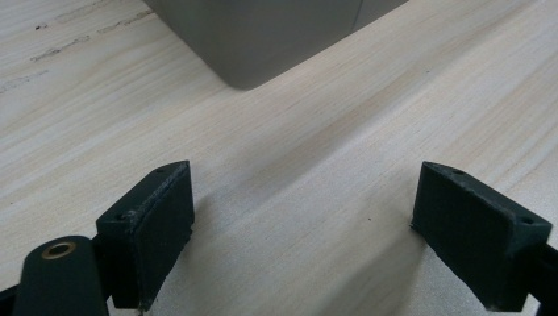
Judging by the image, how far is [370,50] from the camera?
0.484 ft

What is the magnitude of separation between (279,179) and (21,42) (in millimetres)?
158

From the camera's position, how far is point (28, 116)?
0.13m

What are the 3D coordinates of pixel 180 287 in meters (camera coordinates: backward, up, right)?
(-0.096, -0.044, -0.033)

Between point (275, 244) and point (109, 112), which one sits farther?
point (109, 112)

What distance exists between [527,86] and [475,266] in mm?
117

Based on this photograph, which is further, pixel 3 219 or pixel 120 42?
pixel 120 42

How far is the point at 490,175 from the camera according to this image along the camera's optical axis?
0.12 metres

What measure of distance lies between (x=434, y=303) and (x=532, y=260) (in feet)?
0.14

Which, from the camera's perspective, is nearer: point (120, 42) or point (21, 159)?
point (21, 159)

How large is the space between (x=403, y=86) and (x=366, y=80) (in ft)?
0.06

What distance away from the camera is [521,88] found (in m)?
0.14

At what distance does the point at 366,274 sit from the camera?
0.320 ft

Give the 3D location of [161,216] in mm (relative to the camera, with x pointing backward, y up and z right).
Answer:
(-71, -14, -29)

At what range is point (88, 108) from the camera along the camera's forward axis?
13.0cm

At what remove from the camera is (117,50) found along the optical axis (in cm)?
14.7

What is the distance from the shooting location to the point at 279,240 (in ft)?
0.34
